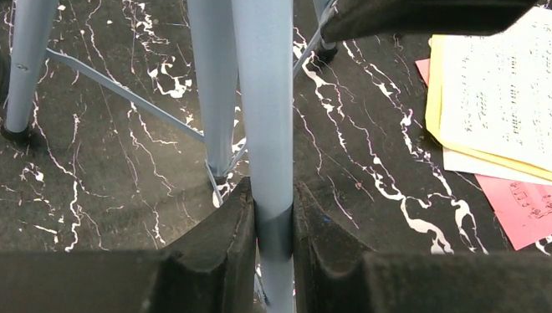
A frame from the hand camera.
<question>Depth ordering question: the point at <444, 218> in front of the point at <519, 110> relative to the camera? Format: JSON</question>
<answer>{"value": true}</answer>
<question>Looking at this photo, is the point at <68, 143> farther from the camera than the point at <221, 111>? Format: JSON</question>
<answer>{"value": true}</answer>
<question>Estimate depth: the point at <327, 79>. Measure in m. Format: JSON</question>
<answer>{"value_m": 0.366}</answer>
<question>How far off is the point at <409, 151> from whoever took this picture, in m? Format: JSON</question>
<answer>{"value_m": 0.351}</answer>
